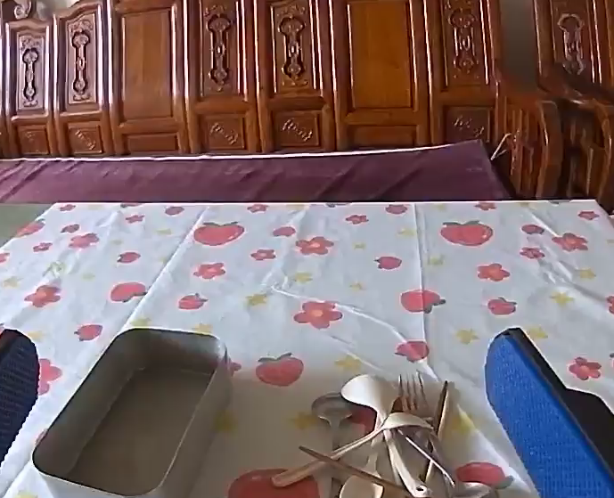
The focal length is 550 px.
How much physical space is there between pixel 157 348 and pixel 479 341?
346mm

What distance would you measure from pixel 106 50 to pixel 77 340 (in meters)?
1.257

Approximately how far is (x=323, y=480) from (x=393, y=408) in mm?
101

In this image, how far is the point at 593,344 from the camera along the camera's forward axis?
0.548 metres

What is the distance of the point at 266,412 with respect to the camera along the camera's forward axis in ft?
1.687

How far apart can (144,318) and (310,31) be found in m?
1.082

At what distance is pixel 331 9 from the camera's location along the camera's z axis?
4.696 ft

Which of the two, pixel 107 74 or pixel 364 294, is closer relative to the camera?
pixel 364 294

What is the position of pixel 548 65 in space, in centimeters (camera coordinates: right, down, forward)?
(68.6, -49.1, 137.0)

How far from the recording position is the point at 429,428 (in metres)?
0.465

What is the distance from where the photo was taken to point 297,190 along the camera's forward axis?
126.8 cm

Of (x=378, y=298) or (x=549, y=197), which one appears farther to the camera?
(x=549, y=197)

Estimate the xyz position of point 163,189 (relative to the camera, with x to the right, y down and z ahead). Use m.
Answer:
(-0.356, -0.146, 1.329)

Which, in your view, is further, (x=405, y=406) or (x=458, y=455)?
(x=405, y=406)

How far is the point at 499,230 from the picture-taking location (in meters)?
0.803

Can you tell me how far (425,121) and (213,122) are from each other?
61.6 cm

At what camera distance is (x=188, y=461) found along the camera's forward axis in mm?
421

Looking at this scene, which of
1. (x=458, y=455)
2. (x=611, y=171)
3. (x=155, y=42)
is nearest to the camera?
(x=458, y=455)

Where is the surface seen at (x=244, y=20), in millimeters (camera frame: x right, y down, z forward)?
(-175, -656, 1482)

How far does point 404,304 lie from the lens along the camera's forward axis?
65.7cm

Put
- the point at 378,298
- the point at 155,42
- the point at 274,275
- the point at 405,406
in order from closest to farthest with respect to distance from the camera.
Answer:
the point at 405,406
the point at 378,298
the point at 274,275
the point at 155,42

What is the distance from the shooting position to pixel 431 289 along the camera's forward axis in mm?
678

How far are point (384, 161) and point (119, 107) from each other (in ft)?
2.778
